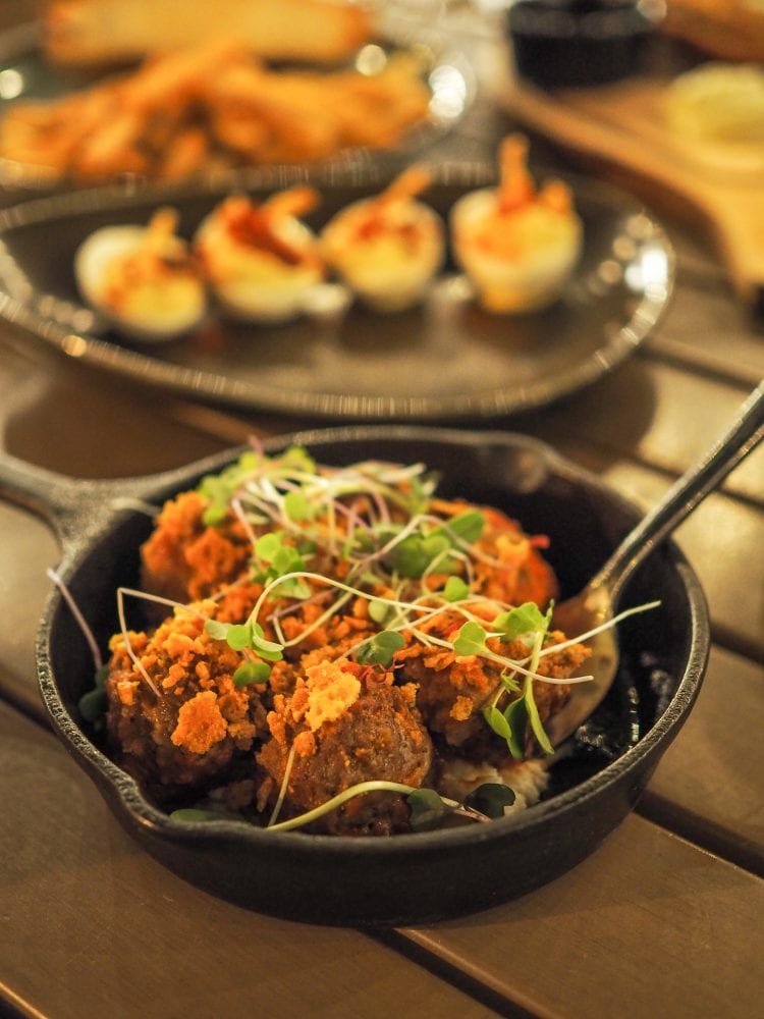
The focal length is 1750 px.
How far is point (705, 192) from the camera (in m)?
0.707
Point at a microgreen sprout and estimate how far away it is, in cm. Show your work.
Pixel: (417, 801)
Endpoints: (268, 825), (512, 801)
Apparent size = sqrt((512 - 268)^2 + (825 - 801)^2) = 245 px
Real size ≈ 5.2 cm
Depth = focal length * real size / apparent size = 1750 * 5.2 / 245 = 37.1 cm
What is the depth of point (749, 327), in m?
0.633
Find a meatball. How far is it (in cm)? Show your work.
Pixel: (180, 706)
Endpoints: (166, 621), (197, 790)
Apparent size = sqrt((197 - 166)^2 + (790 - 621)^2) = 172 px
Real size ≈ 3.8 cm
Depth = focal length * real size / apparent size = 1750 * 3.8 / 172 = 38.7 cm
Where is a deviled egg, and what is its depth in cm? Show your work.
Pixel: (515, 236)
Endpoints: (515, 135), (517, 312)
Apparent size = sqrt((517 - 515)^2 + (312 - 135)^2) = 177 px
Real size ≈ 6.4 cm
Depth = focal length * real size / apparent size = 1750 * 6.4 / 177 = 63.3 cm
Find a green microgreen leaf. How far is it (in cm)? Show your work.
Pixel: (536, 718)
Endpoints: (526, 678), (547, 753)
Apparent size = sqrt((547 - 526)^2 + (753 - 678)^2) = 78 px
Real size ≈ 1.7 cm
Depth = focal length * real size / apparent size = 1750 * 1.7 / 78 = 38.1 cm
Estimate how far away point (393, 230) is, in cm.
64.1
